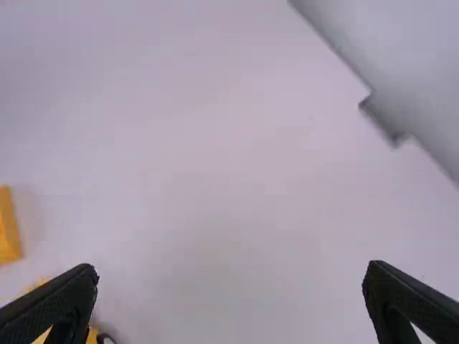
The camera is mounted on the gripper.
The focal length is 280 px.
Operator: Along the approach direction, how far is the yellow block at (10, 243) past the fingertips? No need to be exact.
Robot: about 10 cm
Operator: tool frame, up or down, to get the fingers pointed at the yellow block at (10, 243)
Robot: down
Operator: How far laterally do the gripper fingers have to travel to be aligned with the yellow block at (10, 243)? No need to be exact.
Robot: left by 17 cm
